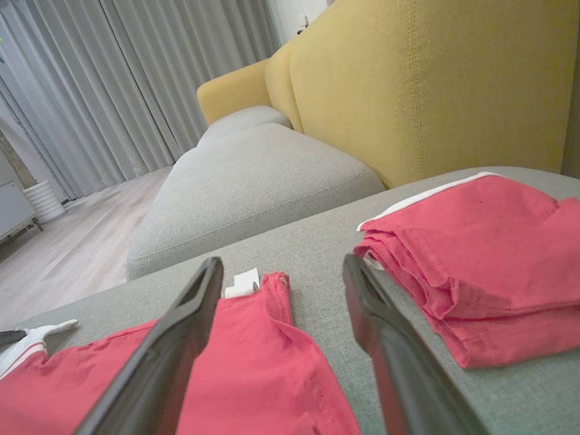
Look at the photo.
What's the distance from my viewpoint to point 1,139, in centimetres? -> 261.6 cm.
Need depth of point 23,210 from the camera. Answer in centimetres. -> It's roughly 239.4 cm from the lens.
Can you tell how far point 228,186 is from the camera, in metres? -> Point 228,186 sits about 0.659 m away.
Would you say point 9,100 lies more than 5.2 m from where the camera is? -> no
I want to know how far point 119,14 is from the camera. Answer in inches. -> I'd estimate 116.8 in.
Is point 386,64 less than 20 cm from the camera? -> no
